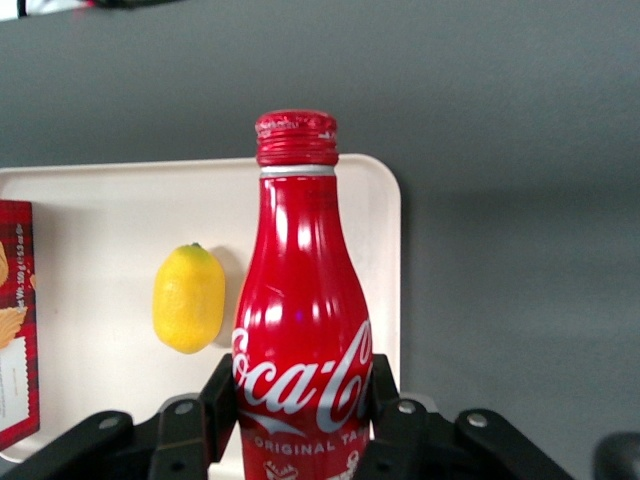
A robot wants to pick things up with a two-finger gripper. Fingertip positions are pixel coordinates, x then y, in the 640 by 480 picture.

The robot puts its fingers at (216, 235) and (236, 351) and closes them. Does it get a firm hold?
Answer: No

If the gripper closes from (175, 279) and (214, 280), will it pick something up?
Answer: No

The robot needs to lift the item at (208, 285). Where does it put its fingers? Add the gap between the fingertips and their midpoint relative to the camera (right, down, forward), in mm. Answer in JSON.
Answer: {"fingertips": [[188, 239], [203, 354]], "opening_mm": 90, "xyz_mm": [-100, 44, 298]}

